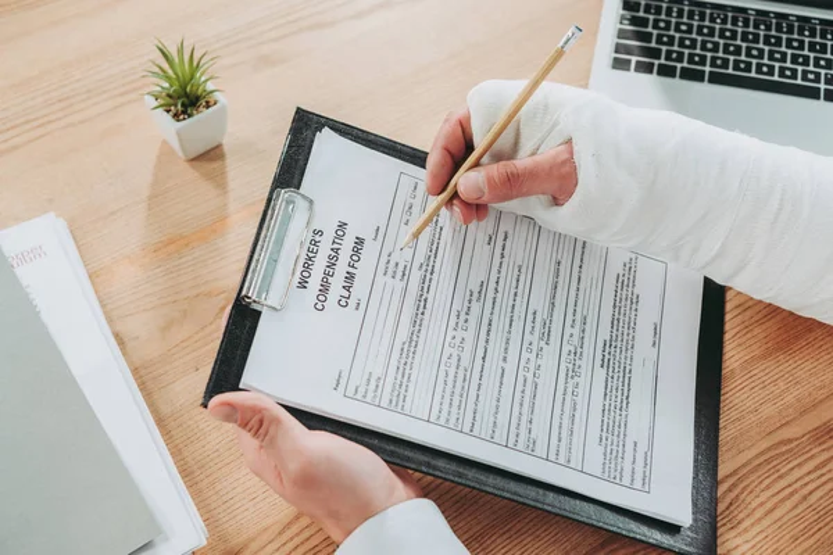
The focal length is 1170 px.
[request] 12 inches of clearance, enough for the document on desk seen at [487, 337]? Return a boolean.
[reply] true
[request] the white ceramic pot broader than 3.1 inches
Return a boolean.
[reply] false
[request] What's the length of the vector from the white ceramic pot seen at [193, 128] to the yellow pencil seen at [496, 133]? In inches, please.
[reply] The segment joining the white ceramic pot seen at [193, 128] and the yellow pencil seen at [496, 133] has a length of 8.8 inches.
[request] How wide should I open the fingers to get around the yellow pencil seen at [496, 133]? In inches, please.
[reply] From the image, the width of the yellow pencil seen at [496, 133] is estimated at 0.3 inches.
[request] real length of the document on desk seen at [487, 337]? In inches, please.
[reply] The estimated length of the document on desk seen at [487, 337] is 11.6 inches.
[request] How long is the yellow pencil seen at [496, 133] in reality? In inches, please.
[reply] Physically, the yellow pencil seen at [496, 133] is about 7.5 inches in length.
